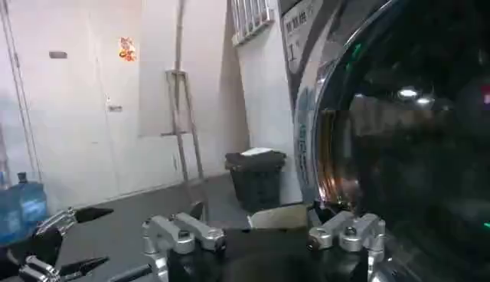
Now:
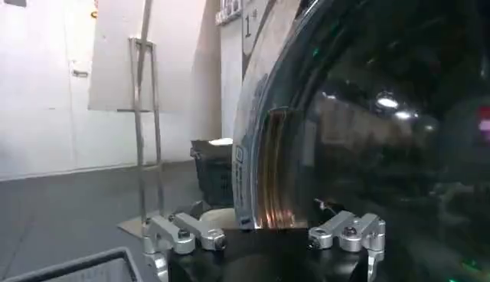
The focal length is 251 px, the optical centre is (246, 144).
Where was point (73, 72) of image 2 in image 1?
[109, 108]
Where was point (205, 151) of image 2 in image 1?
[240, 162]
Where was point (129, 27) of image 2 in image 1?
[165, 62]
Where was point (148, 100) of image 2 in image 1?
[186, 122]
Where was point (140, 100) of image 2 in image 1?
[179, 123]
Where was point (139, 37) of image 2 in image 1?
[174, 68]
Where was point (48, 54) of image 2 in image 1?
[87, 95]
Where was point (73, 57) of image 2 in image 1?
[108, 94]
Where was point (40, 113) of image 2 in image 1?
[85, 148]
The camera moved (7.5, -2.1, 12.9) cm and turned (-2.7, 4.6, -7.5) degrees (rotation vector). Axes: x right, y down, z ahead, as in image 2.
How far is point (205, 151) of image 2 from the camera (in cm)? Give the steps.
Same point in image 1: (240, 162)
Lens distortion: small
With the camera's turn undone = (240, 162) rotated by (2.7, -4.6, 7.5) degrees = (218, 148)
Parallax in x = 218 - 205 = 13 px
Pixels from centre = 218 - 246 = -28 px
Depth = (focal length * move right - pixels from centre * move ahead) / parallax = (251 * 7.5 - (-28) * 12.9) / 13 = (1882.5 - (-361.2)) / 13 = 2243.7 / 13 = 172.6 cm
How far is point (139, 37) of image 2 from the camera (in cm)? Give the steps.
Same point in image 1: (174, 68)
Lens distortion: small
With the camera's turn undone = (174, 68) rotated by (2.7, -4.6, 7.5) degrees = (162, 42)
Parallax in x = 162 - 139 = 23 px
Pixels from centre = 162 - 246 = -84 px
Depth = (focal length * move right - pixels from centre * move ahead) / parallax = (251 * 7.5 - (-84) * 12.9) / 23 = (1882.5 - (-1083.6)) / 23 = 2966.1 / 23 = 129.0 cm
